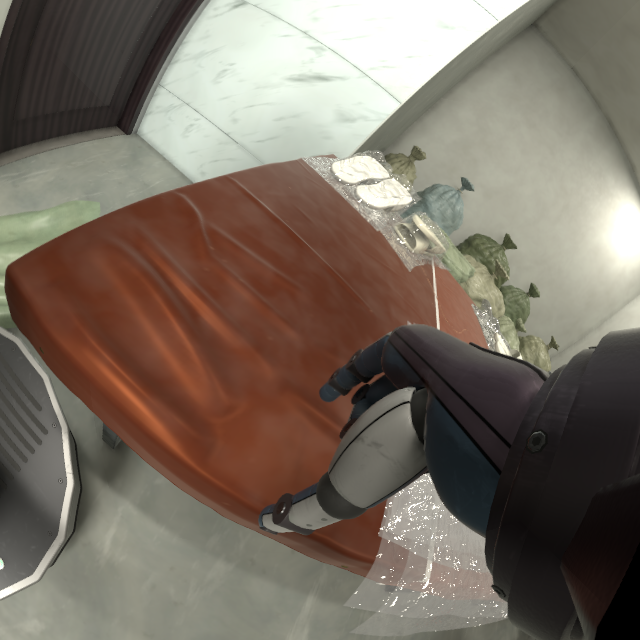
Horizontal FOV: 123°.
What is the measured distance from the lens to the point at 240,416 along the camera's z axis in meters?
0.215

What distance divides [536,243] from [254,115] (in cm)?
282.0

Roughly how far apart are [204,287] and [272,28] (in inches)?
53.20

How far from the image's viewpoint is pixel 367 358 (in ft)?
0.445

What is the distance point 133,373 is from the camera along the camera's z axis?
16.8 centimetres

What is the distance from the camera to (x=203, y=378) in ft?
0.678

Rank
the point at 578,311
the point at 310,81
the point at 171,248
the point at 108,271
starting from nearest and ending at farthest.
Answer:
the point at 108,271 → the point at 171,248 → the point at 310,81 → the point at 578,311

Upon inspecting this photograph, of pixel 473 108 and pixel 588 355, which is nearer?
pixel 588 355

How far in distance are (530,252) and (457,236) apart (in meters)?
0.829

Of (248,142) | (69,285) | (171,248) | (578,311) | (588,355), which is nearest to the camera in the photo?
(588,355)

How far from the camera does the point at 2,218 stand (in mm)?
547

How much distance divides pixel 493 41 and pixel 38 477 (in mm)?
2450

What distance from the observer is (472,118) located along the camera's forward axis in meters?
1.995

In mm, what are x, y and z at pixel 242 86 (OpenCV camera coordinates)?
(-348, -1049, 1016)

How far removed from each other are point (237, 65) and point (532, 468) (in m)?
1.546

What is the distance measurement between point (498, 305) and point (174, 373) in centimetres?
225.2

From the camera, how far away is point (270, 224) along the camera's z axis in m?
0.395

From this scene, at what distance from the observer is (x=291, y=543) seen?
213mm

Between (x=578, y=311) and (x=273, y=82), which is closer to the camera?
(x=273, y=82)

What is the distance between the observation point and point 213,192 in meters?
0.350

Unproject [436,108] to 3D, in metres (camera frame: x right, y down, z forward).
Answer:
(1.045, -1.898, 2.053)

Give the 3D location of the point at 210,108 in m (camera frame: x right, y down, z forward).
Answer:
(-0.524, -1.012, 1.104)

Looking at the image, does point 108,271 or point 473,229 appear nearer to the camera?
point 108,271
